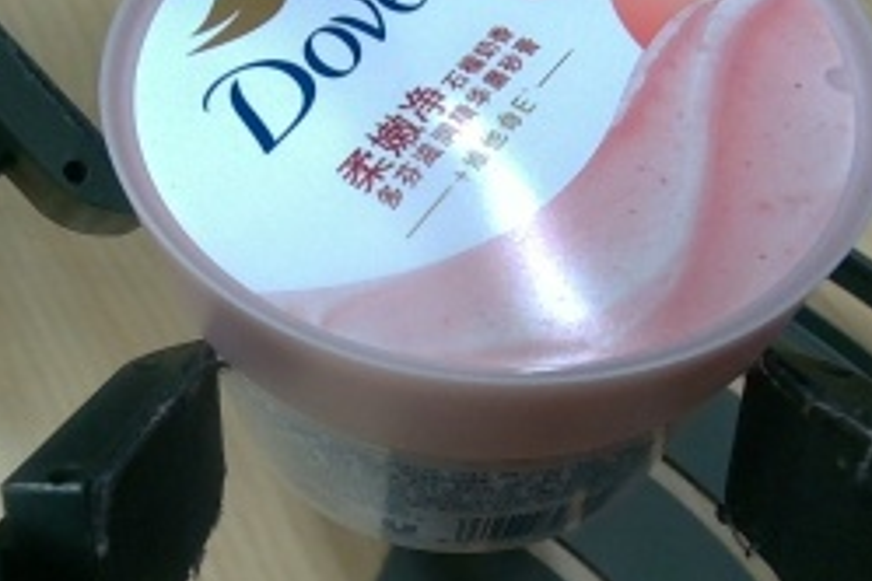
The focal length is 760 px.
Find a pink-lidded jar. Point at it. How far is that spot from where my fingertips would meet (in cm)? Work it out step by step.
Where the fingertips would meet: pixel (462, 400), depth ≈ 11.2 cm
Pink-lidded jar: pixel (502, 159), depth ≈ 7.4 cm
Forward = object depth - fingertip depth = 7.4 - 11.2 = -3.8 cm
Right of the fingertips ≈ 0.1 cm
Down from the fingertips ≈ -2.6 cm
Total distance = sqrt(forward^2 + right^2 + down^2) = sqrt((-3.8)^2 + 0.1^2 + (-2.6)^2) = 4.6 cm
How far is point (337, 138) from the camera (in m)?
0.075
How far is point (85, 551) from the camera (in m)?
0.062
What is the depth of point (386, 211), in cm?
7.1
